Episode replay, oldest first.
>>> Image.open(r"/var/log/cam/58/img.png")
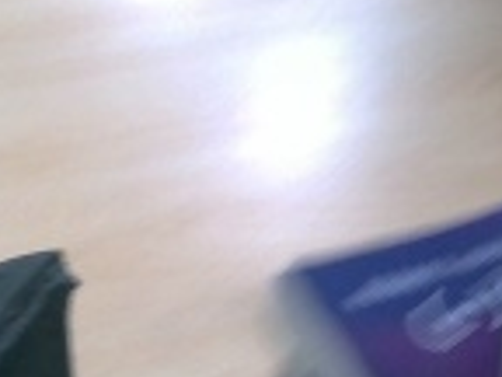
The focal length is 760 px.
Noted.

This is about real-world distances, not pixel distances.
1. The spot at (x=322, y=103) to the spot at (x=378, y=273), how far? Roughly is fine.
135 millimeters
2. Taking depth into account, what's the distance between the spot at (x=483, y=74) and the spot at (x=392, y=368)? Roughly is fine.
204 millimeters
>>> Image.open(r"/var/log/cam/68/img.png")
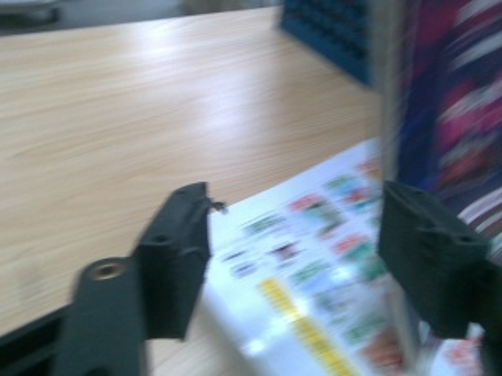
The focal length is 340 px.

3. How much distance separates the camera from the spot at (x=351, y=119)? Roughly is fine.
316 millimeters
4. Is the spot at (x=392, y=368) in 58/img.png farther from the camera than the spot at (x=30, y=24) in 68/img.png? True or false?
false
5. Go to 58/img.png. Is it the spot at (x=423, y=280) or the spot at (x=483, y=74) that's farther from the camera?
the spot at (x=483, y=74)
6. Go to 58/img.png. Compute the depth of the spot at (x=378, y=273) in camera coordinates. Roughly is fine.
191 millimeters
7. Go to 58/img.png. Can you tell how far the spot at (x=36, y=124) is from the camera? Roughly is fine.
283 millimeters
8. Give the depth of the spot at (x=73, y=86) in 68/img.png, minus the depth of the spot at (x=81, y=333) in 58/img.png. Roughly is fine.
80 millimeters
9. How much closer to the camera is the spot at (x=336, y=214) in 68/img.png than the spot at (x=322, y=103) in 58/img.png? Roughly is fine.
107 millimeters
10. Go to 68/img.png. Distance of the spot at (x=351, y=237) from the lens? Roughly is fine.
196 millimeters
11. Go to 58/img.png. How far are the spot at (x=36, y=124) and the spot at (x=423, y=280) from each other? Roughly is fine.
160 millimeters
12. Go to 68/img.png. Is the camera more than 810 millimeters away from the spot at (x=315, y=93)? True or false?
false
